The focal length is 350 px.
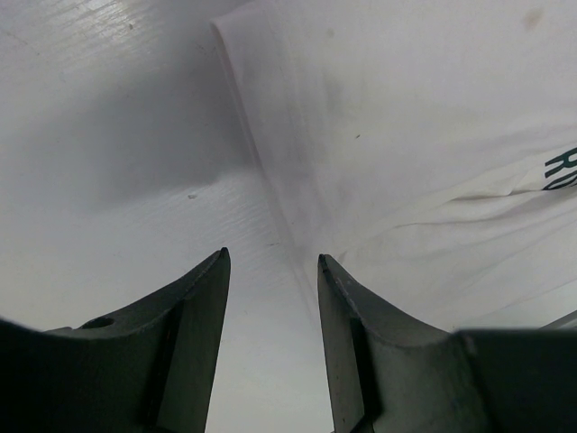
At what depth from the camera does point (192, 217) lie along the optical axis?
0.189m

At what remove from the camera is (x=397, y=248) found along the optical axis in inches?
9.05

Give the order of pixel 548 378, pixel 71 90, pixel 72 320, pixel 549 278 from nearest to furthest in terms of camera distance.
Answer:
pixel 548 378 → pixel 71 90 → pixel 72 320 → pixel 549 278

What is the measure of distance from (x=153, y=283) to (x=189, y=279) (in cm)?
10.8

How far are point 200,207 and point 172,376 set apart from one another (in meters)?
0.117

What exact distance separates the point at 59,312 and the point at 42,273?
29mm

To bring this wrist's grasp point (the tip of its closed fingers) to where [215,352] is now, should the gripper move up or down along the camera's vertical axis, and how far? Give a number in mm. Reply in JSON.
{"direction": "down", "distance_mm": 30}

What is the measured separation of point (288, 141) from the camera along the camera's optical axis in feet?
0.583

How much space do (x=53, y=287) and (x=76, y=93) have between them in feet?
0.354

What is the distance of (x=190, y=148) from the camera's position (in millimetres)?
169

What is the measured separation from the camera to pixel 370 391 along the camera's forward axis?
61 millimetres

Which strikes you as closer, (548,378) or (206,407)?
(548,378)

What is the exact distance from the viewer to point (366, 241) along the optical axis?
22.2cm

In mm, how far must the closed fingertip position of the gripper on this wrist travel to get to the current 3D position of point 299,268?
81

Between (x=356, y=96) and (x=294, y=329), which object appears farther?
(x=294, y=329)

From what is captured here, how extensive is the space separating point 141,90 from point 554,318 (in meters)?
0.411

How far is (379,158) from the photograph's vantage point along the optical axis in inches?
7.62

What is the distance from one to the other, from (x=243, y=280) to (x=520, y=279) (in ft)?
0.736

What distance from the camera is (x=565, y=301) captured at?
0.334 m

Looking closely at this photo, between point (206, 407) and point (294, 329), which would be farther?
point (294, 329)

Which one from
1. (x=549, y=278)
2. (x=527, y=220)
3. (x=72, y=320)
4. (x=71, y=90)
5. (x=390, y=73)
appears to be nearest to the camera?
(x=71, y=90)

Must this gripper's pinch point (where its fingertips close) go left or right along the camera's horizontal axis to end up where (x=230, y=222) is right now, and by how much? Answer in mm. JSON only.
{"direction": "left", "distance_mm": 26}

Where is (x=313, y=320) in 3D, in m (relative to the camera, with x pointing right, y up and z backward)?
(0.019, -0.075, -0.258)

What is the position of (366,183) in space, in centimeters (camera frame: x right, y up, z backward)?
(4.5, 2.0, -20.0)

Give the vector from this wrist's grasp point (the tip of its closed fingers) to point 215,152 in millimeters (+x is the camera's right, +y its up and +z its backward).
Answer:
(-30, 50, -24)

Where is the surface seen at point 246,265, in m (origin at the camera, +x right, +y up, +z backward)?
(-0.025, -0.029, -0.216)

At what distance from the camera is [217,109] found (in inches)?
6.42
